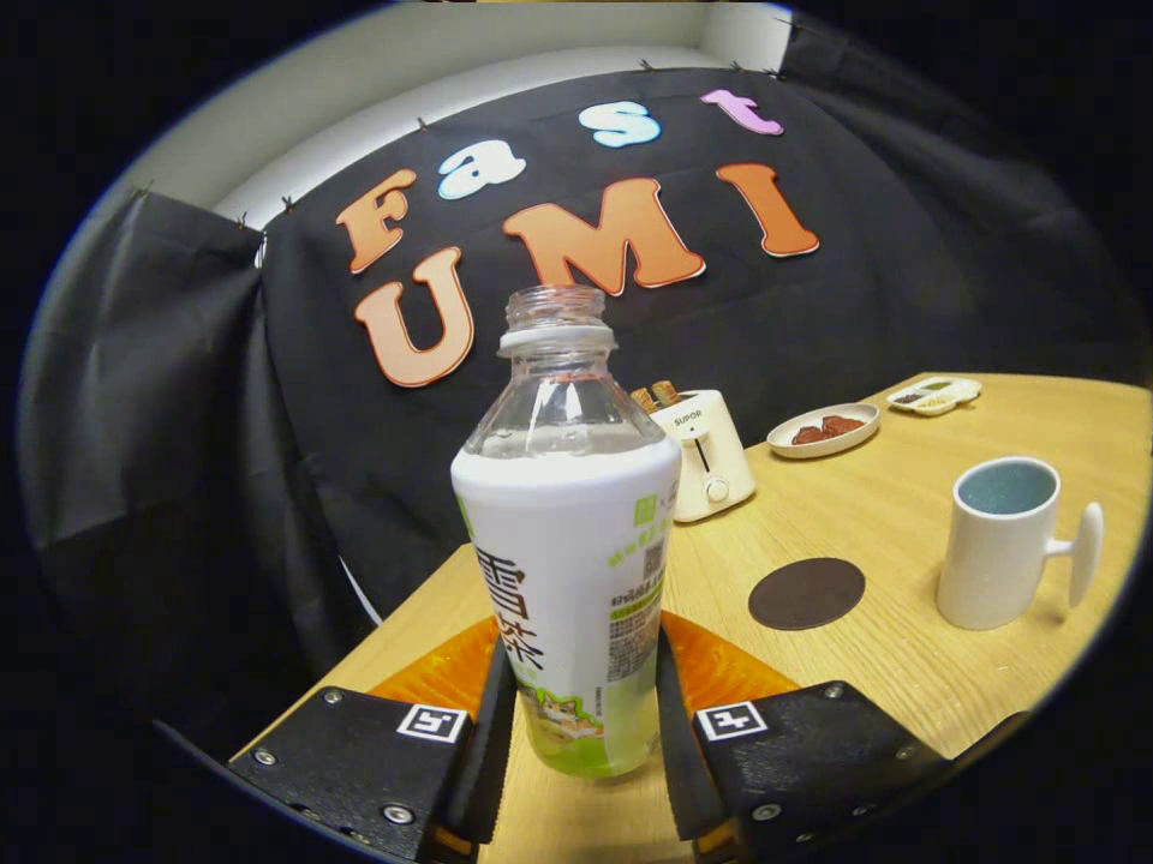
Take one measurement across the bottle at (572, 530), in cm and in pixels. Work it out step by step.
True size ≈ 4.8 cm
Edges: (465, 521), (667, 539)
Apparent size = √((667 − 465)² + (539 − 521)²) = 203 px
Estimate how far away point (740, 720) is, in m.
0.061
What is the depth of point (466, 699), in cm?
8.2
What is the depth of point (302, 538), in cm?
70.0
